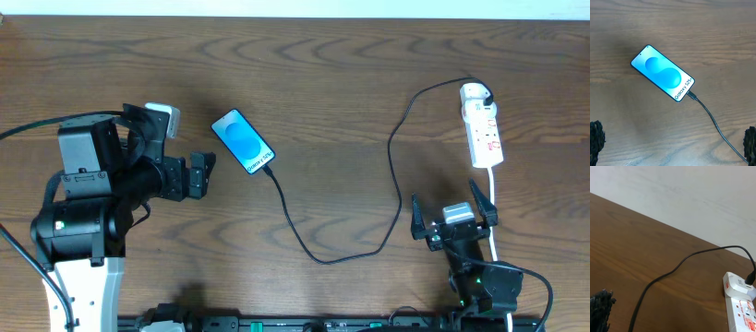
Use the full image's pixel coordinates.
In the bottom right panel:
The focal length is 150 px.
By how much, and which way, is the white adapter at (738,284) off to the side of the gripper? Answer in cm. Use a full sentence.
The off-center distance of the white adapter at (738,284) from the gripper centerline is 12.5 centimetres to the right.
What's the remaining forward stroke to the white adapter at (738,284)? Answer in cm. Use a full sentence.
In the gripper's forward direction, the gap from the tips to the white adapter at (738,284) measures 19.9 centimetres.
